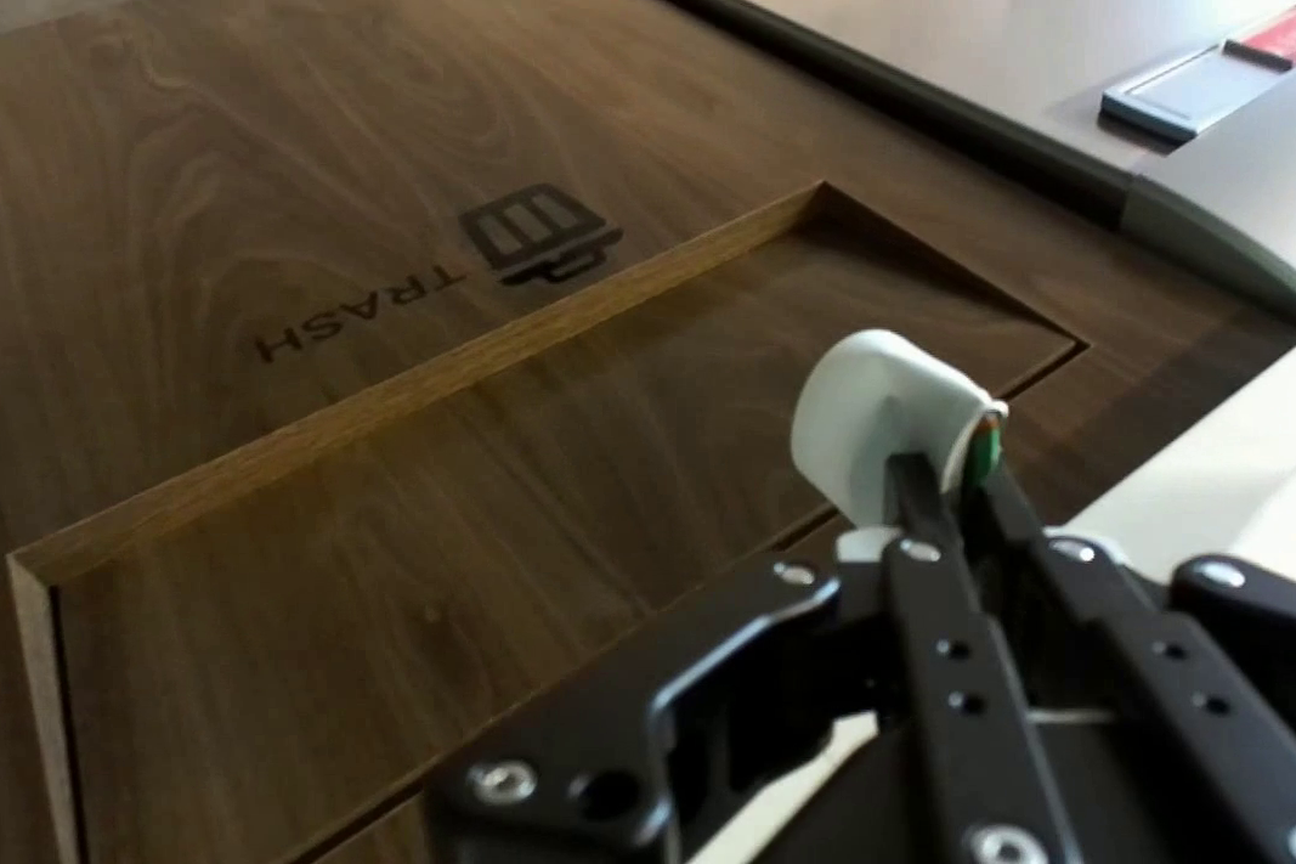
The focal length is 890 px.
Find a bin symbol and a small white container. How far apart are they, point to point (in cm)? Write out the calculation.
Bin symbol: at (537, 229), depth ≈ 39.9 cm
Small white container: at (861, 408), depth ≈ 17.0 cm
Difference in the image plane ≈ 15.1 cm
Depth difference = 39.9 − 17.0 = 22.9 cm
Total distance = √(difference in the image plane² + depth difference²) = √(15.1² + 22.9²) = 27.4 cm
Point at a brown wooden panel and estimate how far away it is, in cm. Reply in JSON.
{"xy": [422, 536], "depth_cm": 29.4}
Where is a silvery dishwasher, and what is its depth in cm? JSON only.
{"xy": [1285, 182], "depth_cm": 35.7}
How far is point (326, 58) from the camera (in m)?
0.53
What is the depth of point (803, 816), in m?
0.08
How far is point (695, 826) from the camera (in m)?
0.10
